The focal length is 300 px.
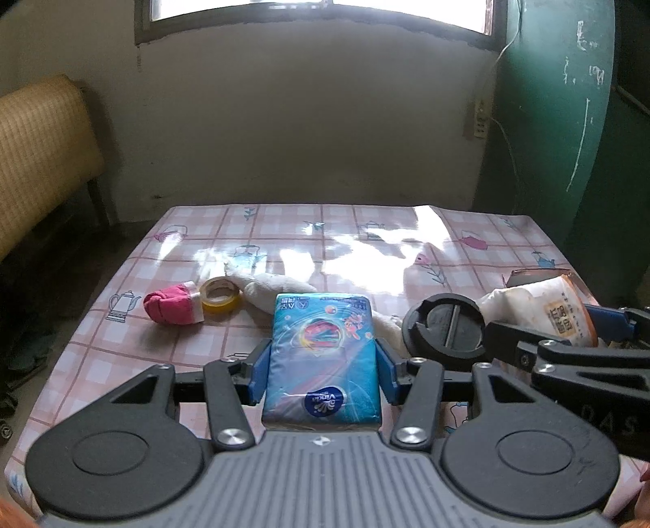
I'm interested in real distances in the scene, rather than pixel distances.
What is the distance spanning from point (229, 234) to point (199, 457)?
52.4 centimetres

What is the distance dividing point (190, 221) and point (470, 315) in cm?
53.6

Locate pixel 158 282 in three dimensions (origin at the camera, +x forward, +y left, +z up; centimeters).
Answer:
(43.2, 26.9, -0.3)

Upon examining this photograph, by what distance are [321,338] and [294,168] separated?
3.655 feet

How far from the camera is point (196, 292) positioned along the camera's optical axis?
14.74 inches

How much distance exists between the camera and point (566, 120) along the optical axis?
614 mm

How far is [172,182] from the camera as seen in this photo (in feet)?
3.65

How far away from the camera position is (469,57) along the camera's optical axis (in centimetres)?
86.2

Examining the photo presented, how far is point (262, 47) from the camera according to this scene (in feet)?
2.70

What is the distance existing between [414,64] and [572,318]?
1.14 m

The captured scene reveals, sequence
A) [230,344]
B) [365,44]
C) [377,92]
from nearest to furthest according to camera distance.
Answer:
[230,344]
[365,44]
[377,92]

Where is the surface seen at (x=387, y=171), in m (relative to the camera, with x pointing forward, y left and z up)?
(1.180, -0.244, 0.445)

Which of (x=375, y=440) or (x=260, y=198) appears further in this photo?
(x=260, y=198)

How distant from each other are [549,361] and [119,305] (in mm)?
493

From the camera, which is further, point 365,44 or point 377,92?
point 377,92

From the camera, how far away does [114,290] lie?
40.1 centimetres

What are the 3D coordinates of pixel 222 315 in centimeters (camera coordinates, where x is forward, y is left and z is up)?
(39.6, 14.4, -4.8)

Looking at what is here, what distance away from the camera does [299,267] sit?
477 millimetres

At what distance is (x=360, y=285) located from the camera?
0.45 meters

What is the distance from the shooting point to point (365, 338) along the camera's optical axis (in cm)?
14.2

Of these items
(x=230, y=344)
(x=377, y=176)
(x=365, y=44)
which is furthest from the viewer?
(x=377, y=176)

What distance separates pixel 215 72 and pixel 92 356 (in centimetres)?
101.9

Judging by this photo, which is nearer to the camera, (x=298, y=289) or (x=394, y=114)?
(x=298, y=289)
